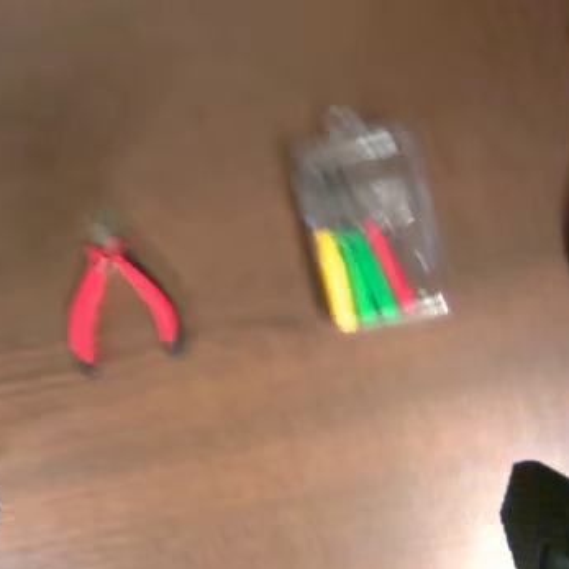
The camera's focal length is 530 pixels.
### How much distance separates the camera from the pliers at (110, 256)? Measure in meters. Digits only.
0.341

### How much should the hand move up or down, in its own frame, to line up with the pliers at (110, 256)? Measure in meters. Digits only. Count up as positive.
-0.049

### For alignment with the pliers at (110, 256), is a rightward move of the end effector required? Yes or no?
no

